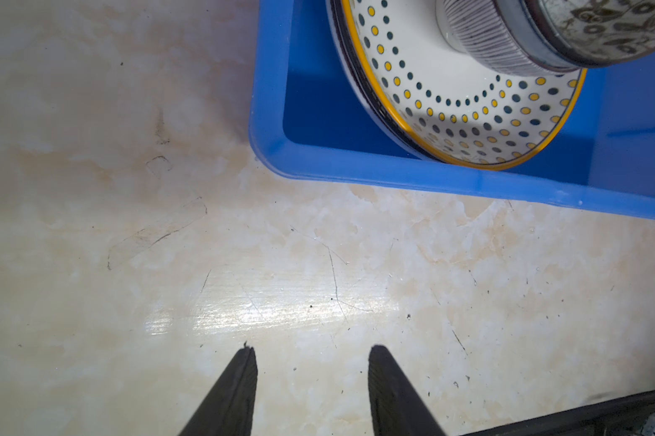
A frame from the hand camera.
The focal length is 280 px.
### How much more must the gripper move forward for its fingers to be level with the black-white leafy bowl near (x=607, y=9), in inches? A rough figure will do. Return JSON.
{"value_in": 5}

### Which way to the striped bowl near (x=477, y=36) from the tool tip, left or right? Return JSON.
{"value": "right"}

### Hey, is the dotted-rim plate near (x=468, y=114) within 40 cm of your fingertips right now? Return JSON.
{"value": true}

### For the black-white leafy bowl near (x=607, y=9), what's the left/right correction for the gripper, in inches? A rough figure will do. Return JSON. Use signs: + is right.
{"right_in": 7}

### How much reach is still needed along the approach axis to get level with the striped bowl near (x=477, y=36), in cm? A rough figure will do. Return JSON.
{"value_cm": 11}

